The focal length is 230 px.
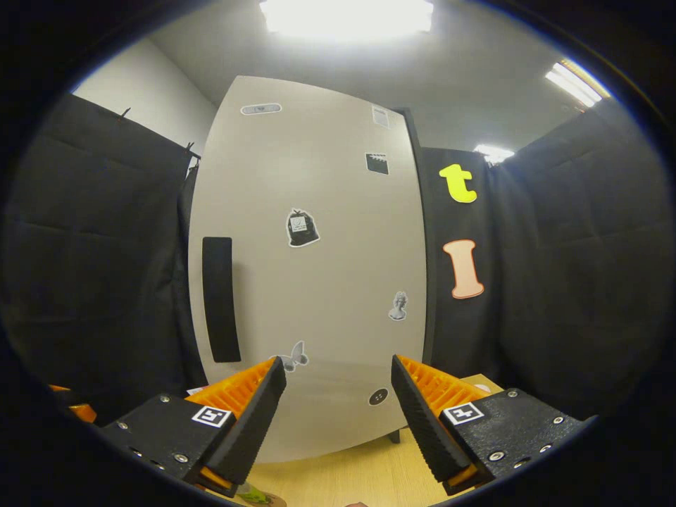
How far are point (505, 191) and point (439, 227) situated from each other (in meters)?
0.455

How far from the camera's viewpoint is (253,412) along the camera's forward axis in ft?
0.243

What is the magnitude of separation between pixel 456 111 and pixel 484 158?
1.100 meters

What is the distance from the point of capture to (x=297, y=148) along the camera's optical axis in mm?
266

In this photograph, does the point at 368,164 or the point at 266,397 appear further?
the point at 368,164

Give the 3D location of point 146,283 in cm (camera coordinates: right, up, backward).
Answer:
(-71.1, -12.0, -60.2)

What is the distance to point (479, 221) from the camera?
0.912m

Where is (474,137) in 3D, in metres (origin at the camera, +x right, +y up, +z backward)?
(1.236, 1.199, -1.504)

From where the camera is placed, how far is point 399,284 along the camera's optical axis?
310mm

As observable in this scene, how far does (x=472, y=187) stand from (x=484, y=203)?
116 millimetres

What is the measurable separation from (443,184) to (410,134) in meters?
0.746

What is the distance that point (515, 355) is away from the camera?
629mm

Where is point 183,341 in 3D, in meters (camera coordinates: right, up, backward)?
(-0.589, -0.374, -0.647)

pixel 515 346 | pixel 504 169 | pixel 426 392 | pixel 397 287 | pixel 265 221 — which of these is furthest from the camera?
pixel 504 169

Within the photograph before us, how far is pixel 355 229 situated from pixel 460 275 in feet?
2.501

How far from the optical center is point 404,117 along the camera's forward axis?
0.364 meters

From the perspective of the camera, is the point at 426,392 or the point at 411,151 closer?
the point at 426,392

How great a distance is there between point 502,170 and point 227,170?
4.117ft

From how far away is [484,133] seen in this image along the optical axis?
1497mm

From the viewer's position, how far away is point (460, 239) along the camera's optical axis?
2.940 feet

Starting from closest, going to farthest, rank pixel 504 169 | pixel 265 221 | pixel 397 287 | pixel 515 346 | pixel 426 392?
pixel 426 392 < pixel 265 221 < pixel 397 287 < pixel 515 346 < pixel 504 169

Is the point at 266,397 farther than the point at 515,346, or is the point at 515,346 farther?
the point at 515,346

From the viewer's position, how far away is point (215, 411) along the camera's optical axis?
0.062 m
